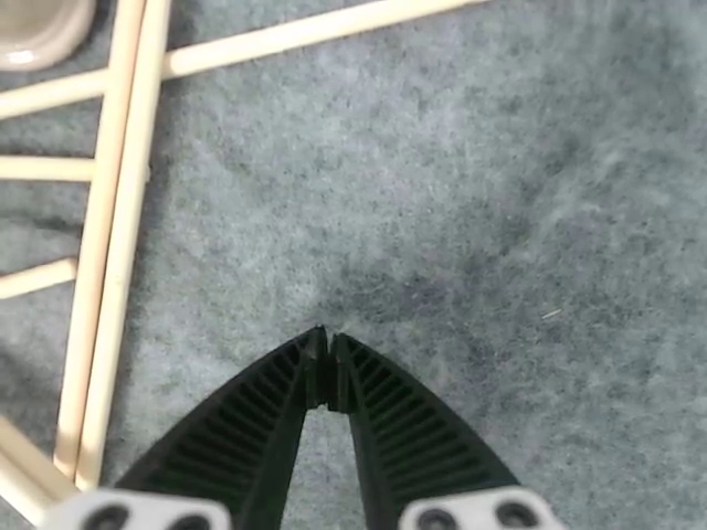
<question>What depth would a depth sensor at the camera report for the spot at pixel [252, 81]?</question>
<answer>Close to 12.6 cm.</answer>
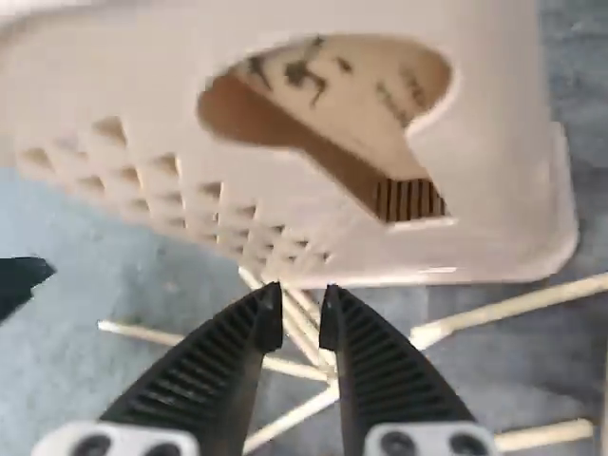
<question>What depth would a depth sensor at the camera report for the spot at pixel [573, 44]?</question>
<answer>Close to 18.0 cm.</answer>
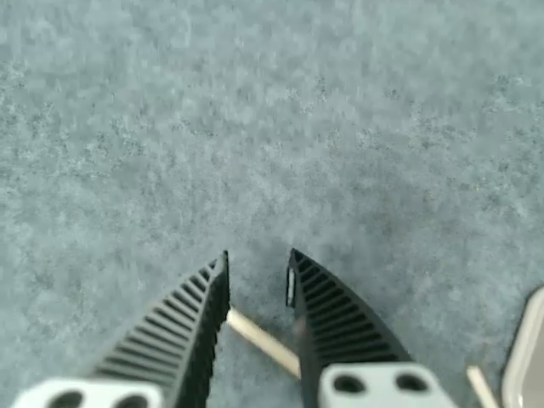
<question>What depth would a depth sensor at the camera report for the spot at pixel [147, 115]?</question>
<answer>Close to 16.7 cm.</answer>
